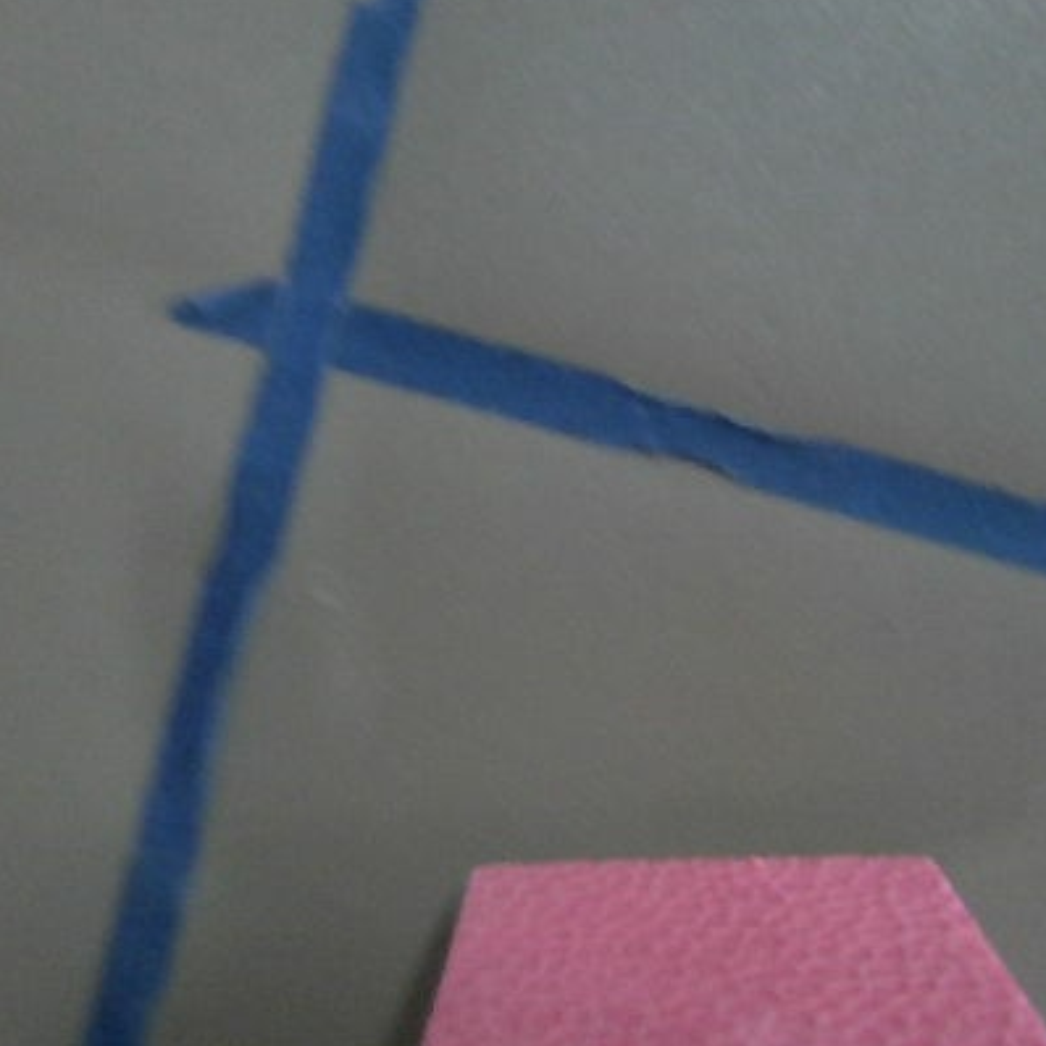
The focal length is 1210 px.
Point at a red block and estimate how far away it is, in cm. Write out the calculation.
Location: (687, 986)
Edge pixels: (442, 986), (1018, 986)
Span in pixels = 1018 - 442 = 576 px
True span ~ 6.0 cm
Distance = focal length * true span / span in pixels = 1210 * 6.0 / 576 = 12.6 cm
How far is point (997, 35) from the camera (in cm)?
17.3
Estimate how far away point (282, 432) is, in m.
0.175
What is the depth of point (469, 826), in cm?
17.7
